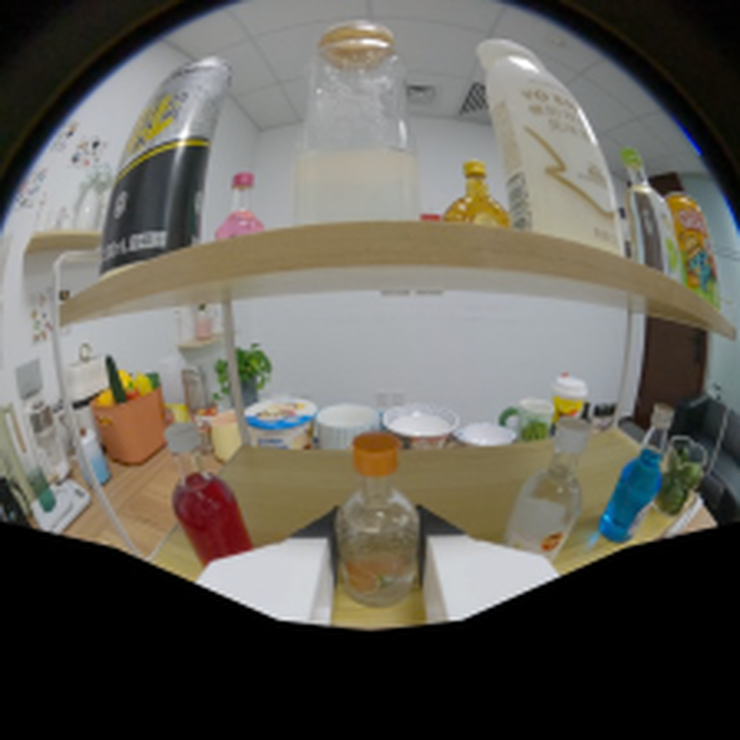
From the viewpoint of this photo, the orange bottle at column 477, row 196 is 17.3 cm away.
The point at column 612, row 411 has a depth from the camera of 53.2 cm.
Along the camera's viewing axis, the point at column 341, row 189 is 7.9 cm out.
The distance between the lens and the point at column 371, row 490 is 10.3 cm.
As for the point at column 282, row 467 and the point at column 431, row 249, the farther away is the point at column 282, row 467.
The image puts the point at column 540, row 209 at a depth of 7.6 cm.
